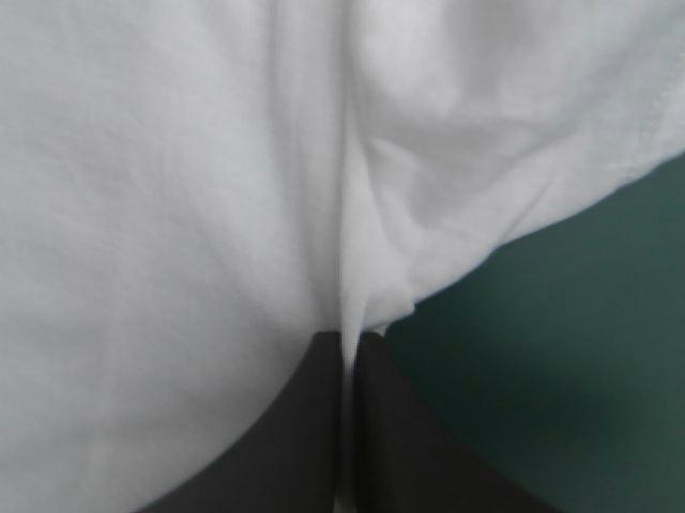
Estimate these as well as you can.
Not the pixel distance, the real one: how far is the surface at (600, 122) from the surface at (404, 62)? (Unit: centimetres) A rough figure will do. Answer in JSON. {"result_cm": 5}
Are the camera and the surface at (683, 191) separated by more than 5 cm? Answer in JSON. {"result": true}
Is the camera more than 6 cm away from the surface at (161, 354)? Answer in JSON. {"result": true}
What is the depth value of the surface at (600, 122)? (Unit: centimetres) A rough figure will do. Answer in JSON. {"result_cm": 12}
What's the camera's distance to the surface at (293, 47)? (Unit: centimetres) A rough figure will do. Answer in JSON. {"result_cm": 13}
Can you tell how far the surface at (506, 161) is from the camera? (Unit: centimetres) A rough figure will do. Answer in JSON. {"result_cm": 12}
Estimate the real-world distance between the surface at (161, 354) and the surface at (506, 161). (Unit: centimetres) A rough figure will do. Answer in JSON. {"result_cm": 10}
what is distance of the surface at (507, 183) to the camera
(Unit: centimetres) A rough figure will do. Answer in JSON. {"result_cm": 12}
